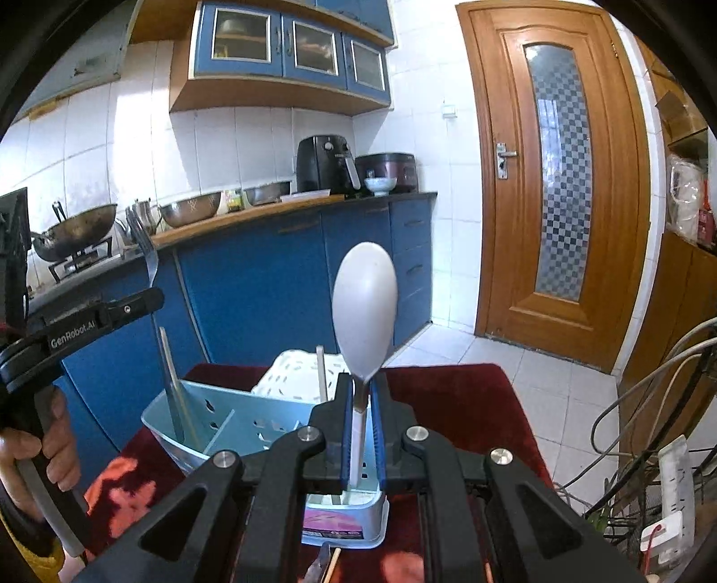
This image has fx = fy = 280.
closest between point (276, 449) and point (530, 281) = point (276, 449)
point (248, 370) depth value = 0.456 m
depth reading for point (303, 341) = 0.910 m
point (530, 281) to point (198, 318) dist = 1.403 m
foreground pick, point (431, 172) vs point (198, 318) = point (198, 318)
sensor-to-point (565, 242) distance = 0.997 m
